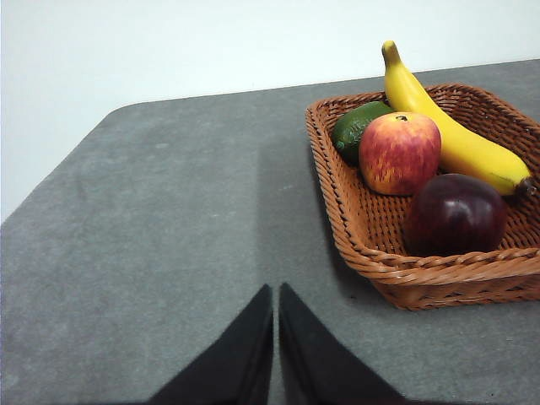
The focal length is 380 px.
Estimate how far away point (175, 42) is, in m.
0.65
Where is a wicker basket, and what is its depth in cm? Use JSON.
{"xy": [366, 218], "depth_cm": 32.3}
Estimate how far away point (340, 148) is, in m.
0.38
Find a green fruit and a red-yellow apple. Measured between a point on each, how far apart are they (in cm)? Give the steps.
Green fruit: pixel (351, 124), depth ~ 38.0 cm
Red-yellow apple: pixel (400, 145), depth ~ 31.1 cm
Difference in the image plane ~ 4.1 cm
Depth difference = 38.0 - 31.1 = 6.9 cm
Straight-line distance = sqrt(difference in the image plane**2 + depth difference**2) = sqrt(4.1**2 + 6.9**2) = 8.0 cm
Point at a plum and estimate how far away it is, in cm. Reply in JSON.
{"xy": [456, 215], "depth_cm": 24.2}
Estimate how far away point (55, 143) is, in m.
0.73
